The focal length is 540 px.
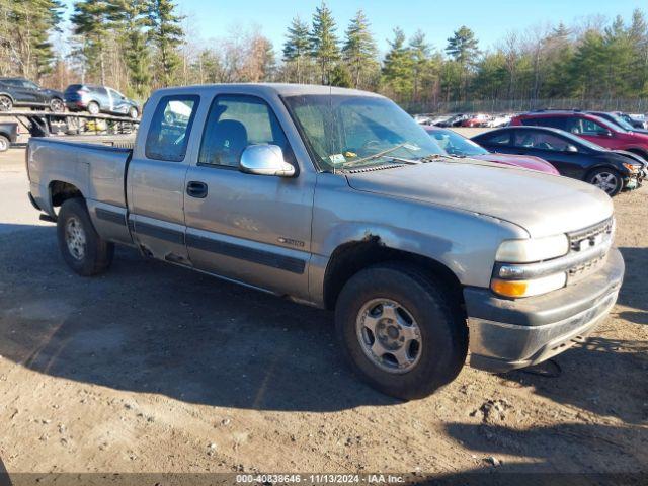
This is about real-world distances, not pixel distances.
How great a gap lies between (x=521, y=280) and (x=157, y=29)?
196 ft

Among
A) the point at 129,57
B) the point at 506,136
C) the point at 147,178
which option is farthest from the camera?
the point at 129,57

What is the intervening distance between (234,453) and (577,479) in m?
1.81

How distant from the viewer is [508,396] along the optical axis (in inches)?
140

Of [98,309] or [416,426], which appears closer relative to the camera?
[416,426]

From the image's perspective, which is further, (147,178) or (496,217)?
(147,178)

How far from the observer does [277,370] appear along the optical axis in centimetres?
386

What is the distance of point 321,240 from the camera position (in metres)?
3.64

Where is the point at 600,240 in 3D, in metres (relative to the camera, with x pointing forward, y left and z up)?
(3.51, -1.81, 0.02)

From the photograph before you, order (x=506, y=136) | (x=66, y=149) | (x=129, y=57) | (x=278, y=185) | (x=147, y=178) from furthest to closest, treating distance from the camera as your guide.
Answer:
(x=129, y=57), (x=506, y=136), (x=66, y=149), (x=147, y=178), (x=278, y=185)

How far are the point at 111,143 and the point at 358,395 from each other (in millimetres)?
4784

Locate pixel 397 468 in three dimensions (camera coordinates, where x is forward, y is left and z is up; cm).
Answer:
(286, -39, -119)

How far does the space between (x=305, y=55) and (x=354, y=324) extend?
45525 millimetres

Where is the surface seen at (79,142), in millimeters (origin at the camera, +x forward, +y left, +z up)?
(5887, 2671, 1101)

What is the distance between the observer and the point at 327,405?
3.43m

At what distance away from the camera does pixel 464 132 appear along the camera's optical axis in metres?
40.7

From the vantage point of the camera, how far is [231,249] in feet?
13.8

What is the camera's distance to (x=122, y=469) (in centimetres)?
282

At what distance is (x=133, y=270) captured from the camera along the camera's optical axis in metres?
6.11

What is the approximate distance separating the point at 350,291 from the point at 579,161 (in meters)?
9.83

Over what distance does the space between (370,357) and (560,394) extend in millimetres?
1287

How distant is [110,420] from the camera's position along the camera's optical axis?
325 cm

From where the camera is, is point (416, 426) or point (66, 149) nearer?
point (416, 426)
